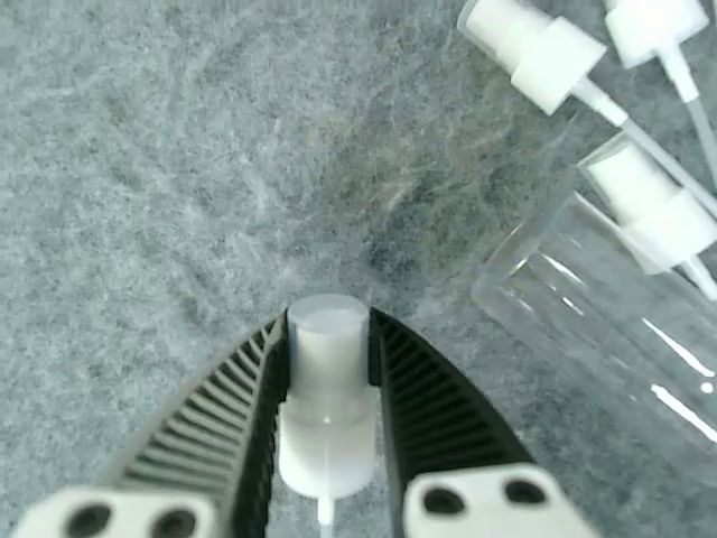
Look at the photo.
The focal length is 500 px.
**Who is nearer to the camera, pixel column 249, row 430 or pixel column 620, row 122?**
pixel column 249, row 430

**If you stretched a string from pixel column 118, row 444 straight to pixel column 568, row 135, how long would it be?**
roughly 182 mm

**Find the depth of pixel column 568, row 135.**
roughly 156 mm

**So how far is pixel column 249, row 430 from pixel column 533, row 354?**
roughly 103 mm

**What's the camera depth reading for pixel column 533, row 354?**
roughly 160 mm

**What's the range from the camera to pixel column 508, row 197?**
roughly 159 mm

